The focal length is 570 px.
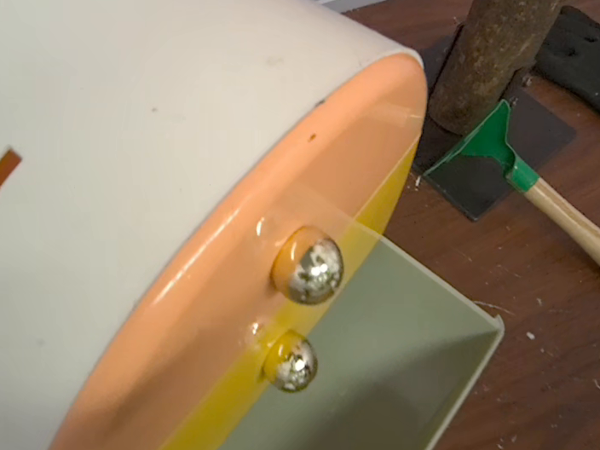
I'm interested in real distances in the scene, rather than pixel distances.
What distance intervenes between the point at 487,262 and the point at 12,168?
0.377 metres

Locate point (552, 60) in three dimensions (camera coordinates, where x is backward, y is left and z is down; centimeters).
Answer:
(-55.2, -22.9, -14.4)

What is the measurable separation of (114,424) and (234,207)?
59mm

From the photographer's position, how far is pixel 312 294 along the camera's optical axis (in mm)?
176

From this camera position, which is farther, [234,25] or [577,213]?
[577,213]

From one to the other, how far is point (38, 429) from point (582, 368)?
1.255 ft

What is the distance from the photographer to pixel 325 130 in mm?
158

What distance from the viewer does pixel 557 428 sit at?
0.402m

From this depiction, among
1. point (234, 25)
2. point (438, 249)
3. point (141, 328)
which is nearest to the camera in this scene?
point (141, 328)

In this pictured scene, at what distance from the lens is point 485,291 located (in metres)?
0.440

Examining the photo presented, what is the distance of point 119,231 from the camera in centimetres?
13.7

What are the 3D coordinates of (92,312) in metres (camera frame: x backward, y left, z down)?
(-0.134, 0.050, 0.019)

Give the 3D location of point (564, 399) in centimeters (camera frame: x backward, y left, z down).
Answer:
(-41.2, -16.9, 10.4)

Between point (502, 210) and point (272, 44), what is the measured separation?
352 millimetres

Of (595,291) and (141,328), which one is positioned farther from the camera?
(595,291)

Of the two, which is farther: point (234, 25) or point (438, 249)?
point (438, 249)

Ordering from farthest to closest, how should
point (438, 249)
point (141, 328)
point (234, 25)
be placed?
1. point (438, 249)
2. point (234, 25)
3. point (141, 328)

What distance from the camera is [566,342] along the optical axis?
43.1cm

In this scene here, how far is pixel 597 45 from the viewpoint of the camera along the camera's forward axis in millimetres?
563

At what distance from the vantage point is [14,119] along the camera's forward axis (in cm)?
14.9

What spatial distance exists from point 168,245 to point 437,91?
0.392 metres

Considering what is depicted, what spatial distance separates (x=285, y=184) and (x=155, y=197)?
34 millimetres

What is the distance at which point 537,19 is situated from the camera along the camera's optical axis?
0.397 m
